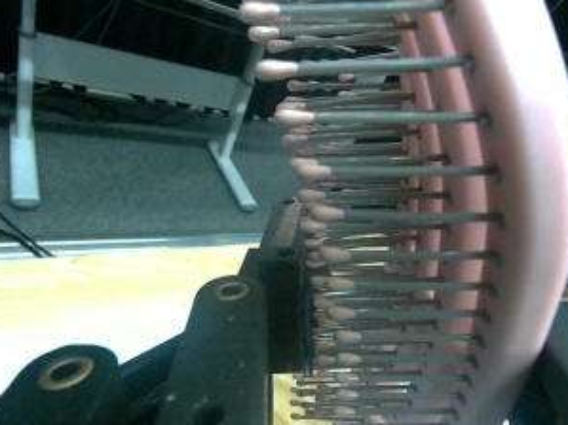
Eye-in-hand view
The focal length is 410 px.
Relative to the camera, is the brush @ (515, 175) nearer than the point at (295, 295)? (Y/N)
Y
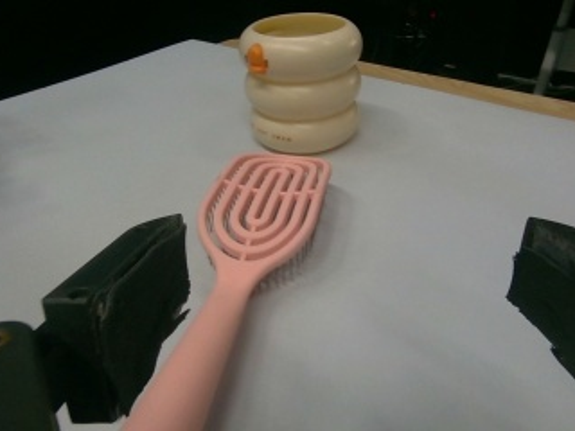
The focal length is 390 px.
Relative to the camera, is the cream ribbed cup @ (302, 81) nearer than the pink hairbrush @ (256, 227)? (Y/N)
N
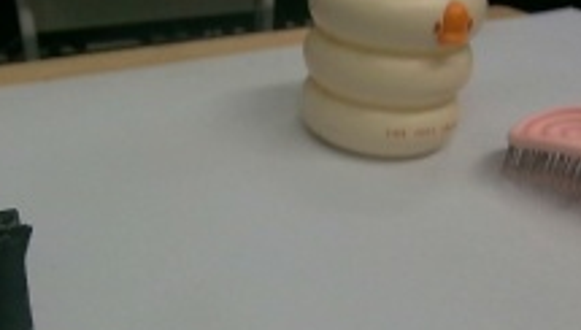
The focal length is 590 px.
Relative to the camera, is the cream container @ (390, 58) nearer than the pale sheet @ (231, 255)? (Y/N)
N
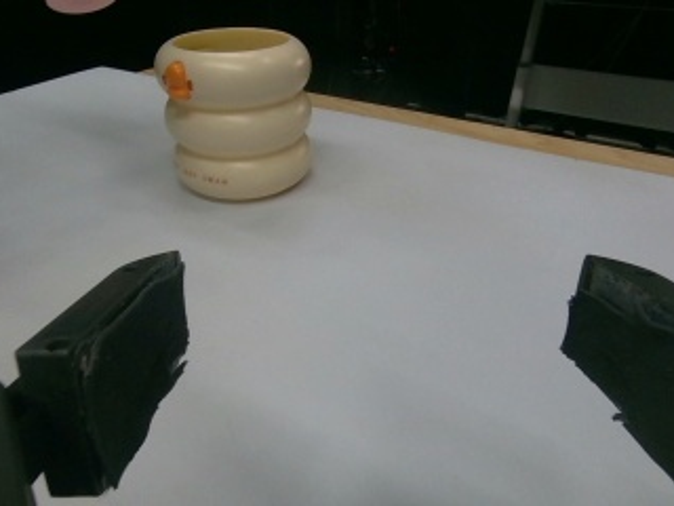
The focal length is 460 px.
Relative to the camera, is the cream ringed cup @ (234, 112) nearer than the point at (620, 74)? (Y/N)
Y
